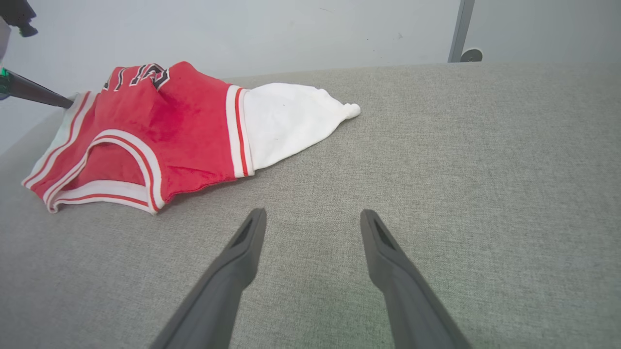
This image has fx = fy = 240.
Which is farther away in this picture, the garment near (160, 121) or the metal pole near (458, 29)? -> metal pole
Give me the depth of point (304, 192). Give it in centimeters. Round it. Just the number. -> 20
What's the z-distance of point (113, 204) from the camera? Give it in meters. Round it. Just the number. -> 0.24
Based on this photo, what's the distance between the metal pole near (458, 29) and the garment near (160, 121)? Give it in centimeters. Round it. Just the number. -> 55
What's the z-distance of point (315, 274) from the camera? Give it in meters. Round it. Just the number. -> 0.16
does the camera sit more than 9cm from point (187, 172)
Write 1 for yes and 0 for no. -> 1
